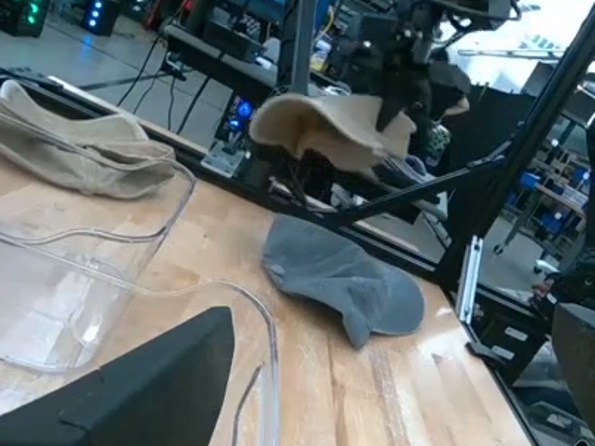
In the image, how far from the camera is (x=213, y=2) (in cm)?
117.5

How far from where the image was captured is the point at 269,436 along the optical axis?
0.33m

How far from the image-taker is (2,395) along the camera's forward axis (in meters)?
0.28

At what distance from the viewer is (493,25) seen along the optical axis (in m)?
0.54

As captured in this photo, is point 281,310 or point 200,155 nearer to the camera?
point 281,310

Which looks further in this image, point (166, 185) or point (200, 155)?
point (200, 155)

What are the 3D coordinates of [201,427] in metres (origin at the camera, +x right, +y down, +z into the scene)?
(-0.018, 0.038, 0.091)

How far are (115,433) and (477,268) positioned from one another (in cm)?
78.5

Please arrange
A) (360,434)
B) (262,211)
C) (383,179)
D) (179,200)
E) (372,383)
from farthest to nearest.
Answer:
(383,179) > (262,211) > (179,200) > (372,383) > (360,434)

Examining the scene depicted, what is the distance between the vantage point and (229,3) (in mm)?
1192

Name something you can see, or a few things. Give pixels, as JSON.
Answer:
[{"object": "tan hat", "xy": [327, 126]}]

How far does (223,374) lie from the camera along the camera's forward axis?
0.10m

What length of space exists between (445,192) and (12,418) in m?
0.85

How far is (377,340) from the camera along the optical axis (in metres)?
0.53

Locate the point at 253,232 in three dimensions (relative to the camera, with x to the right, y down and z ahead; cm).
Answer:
(-5.7, 1.3, 64.7)

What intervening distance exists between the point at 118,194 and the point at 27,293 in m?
0.21

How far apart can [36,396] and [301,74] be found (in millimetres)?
559

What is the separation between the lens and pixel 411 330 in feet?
1.90
